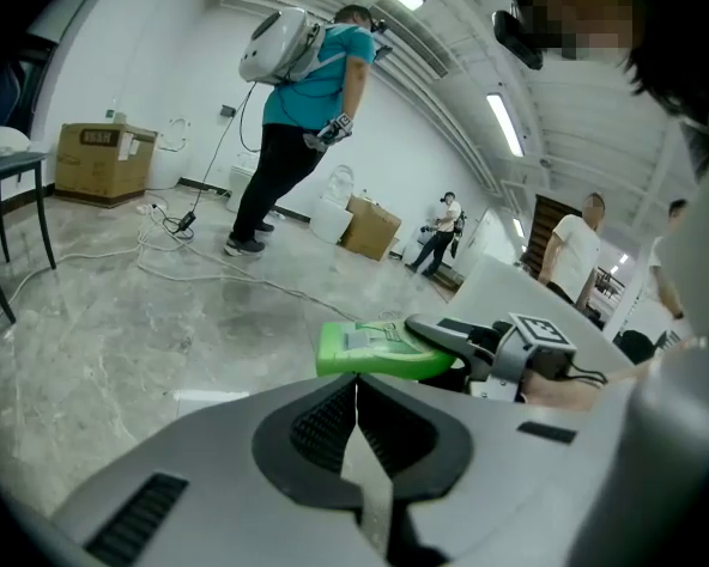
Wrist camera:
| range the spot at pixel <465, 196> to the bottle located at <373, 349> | 471cm |
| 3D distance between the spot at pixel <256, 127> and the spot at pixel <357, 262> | 217cm |
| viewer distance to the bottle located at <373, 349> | 17cm |
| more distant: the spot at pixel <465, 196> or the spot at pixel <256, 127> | the spot at pixel <465, 196> |
